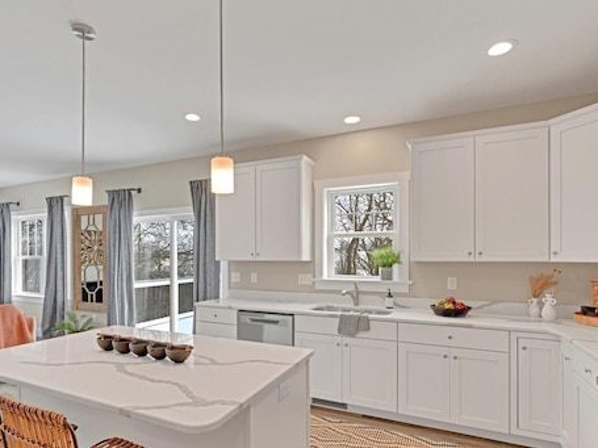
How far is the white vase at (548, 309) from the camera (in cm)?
296.5
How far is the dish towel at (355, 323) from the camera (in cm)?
327.3
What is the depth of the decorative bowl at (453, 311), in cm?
318.3
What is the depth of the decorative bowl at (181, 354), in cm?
184.3
